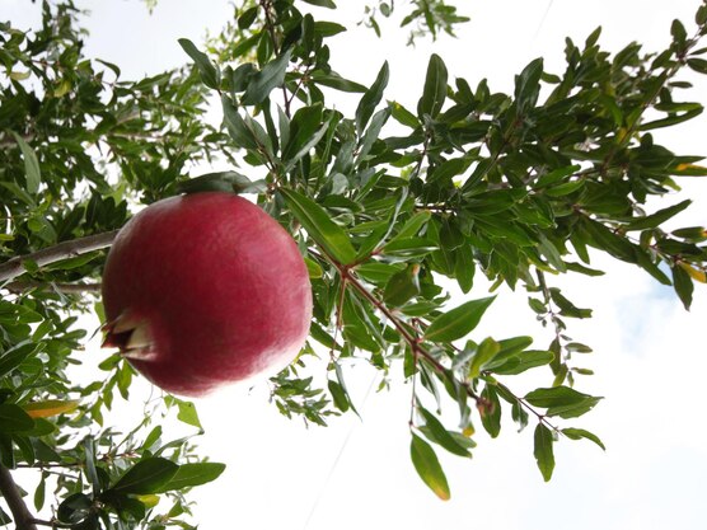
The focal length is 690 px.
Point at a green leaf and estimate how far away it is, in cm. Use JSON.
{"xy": [221, 183], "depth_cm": 33.6}
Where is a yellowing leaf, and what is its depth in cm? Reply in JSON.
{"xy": [50, 407], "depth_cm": 45.3}
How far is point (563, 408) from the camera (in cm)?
42.0
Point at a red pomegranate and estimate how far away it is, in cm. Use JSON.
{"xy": [205, 294], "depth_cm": 28.6}
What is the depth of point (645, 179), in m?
0.477
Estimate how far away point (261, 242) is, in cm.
30.3
